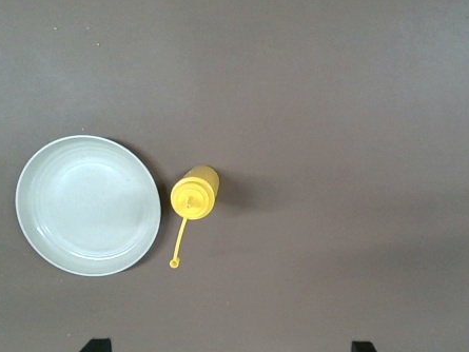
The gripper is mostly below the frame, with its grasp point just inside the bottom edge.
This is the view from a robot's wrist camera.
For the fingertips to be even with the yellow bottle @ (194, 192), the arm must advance 10.9 inches.
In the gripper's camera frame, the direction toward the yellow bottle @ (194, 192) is up.
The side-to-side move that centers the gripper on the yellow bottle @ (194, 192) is 2.3 inches left.
